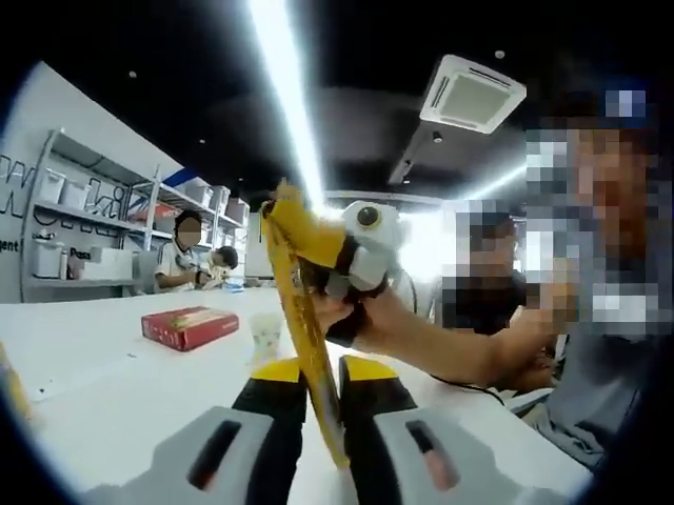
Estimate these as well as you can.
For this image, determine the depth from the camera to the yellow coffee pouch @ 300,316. 95 mm
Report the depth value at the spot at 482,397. 220 mm
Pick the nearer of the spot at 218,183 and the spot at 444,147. The spot at 444,147
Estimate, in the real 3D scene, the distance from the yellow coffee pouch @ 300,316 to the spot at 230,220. 4222 mm
